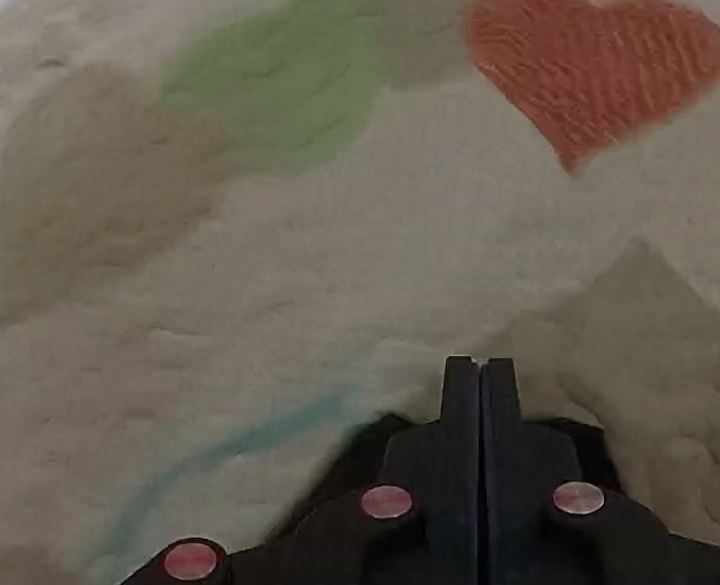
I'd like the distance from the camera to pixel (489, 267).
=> Its depth is about 16 cm.
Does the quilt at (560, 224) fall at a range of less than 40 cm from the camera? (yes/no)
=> yes
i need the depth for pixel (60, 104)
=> Around 24 cm.
